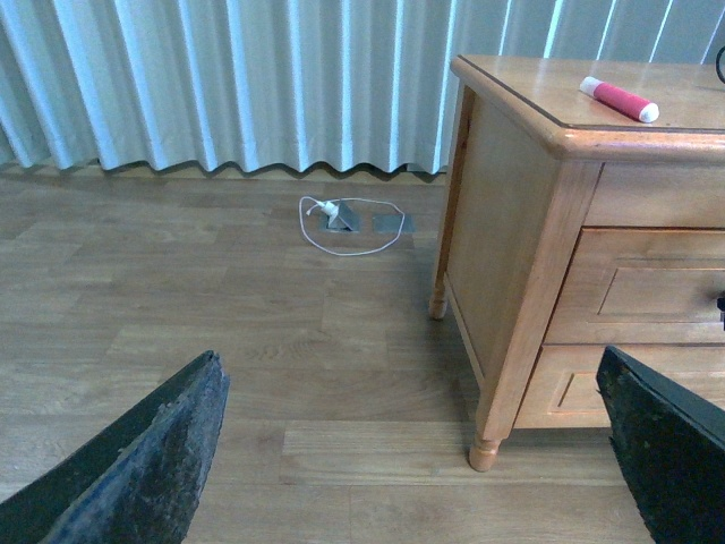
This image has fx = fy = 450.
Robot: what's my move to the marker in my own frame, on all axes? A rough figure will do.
right: 224 millimetres, up: 3 millimetres, forward: 334 millimetres
